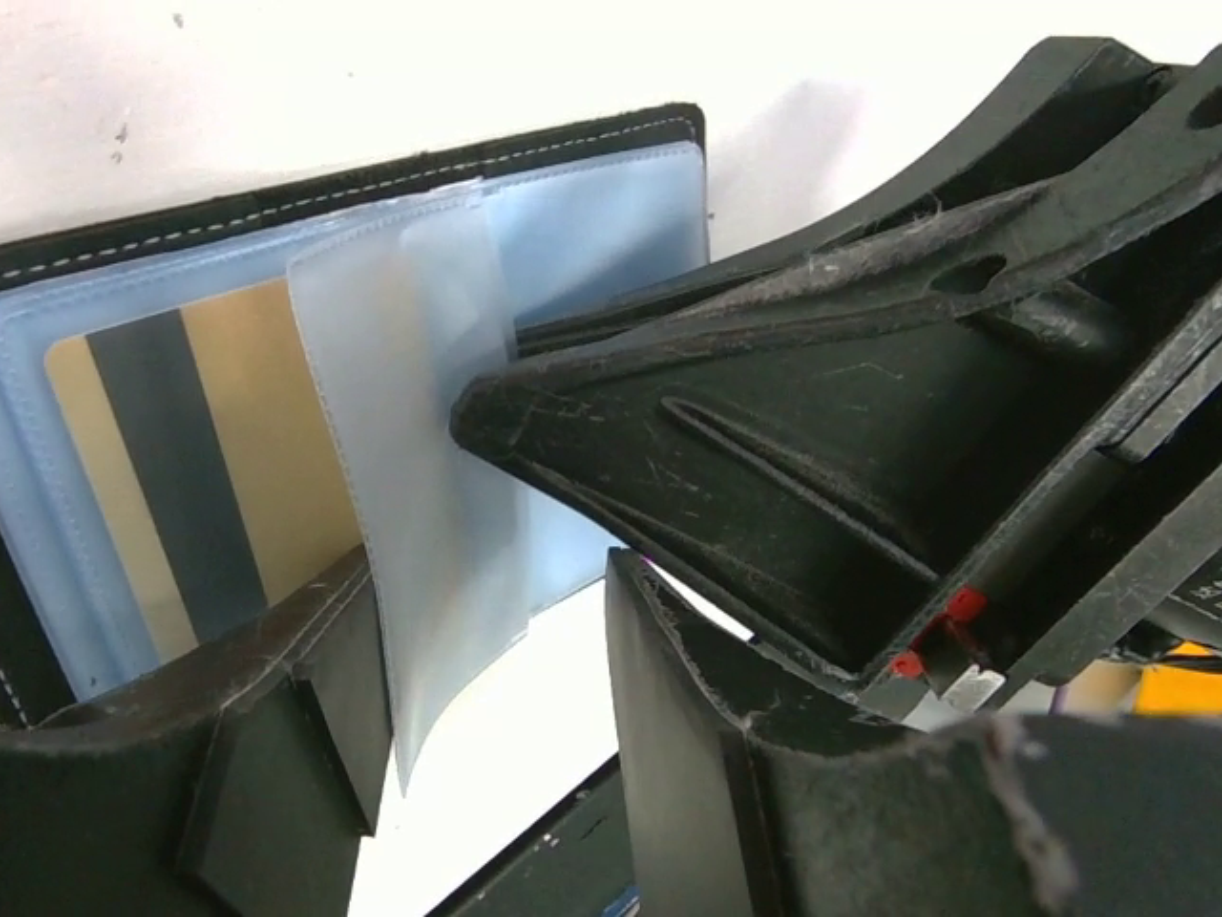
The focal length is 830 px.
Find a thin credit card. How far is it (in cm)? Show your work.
Pixel: (188, 400)
Opposite edges: (99, 504), (329, 434)
Span in the image = √((329 − 99)² + (504 − 434)²) = 240 px
Physical span ≈ 3.6 cm
Distance = focal length × physical span ÷ span in the image = 830 × 3.6 ÷ 240 = 12.4 cm
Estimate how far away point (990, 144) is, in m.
0.137
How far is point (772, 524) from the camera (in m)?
0.132
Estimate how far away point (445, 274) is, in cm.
14.1
